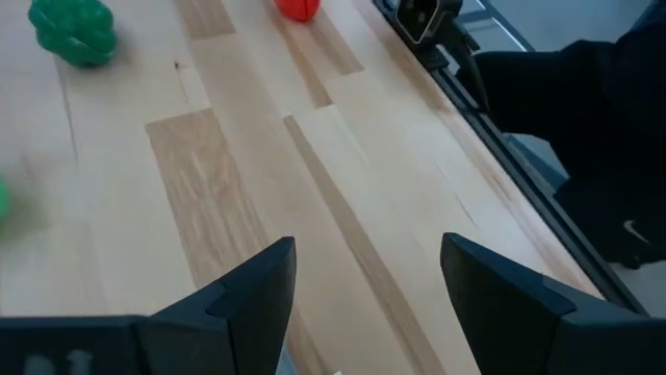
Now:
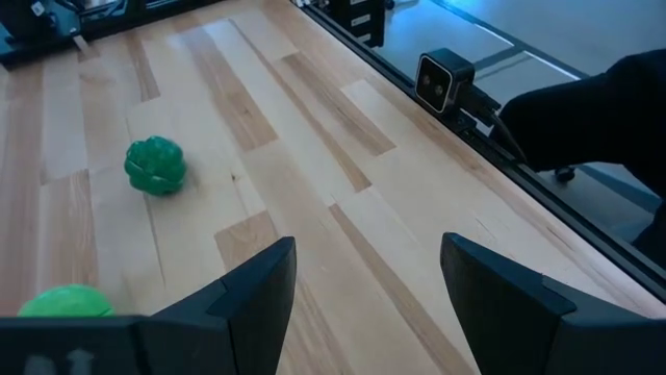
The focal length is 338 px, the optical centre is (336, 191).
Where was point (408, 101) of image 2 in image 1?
[385, 25]
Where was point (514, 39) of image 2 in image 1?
[487, 3]
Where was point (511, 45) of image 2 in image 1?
[483, 8]
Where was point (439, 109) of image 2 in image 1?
[416, 40]
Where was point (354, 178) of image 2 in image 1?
[315, 93]
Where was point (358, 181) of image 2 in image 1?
[319, 97]
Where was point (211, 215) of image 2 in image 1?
[145, 101]
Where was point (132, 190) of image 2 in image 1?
[39, 47]
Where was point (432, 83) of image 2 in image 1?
[415, 8]
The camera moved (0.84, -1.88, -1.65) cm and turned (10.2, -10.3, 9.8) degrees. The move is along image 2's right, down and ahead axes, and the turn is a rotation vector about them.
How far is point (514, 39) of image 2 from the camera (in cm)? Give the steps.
In image 1: (487, 3)
Lens distortion: small
With the camera's turn undone = (487, 3) rotated by (-10.2, 10.3, -9.8) degrees = (518, 35)
Parallax in x = 518 - 514 = 4 px, too small to triangulate
Estimated depth ≈ 205.4 cm
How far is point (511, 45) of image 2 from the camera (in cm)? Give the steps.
In image 1: (483, 8)
Lens distortion: small
With the camera's turn undone = (483, 8) rotated by (-10.2, 10.3, -9.8) degrees = (515, 41)
Parallax in x = 515 - 511 = 4 px, too small to triangulate
Estimated depth ≈ 202.5 cm
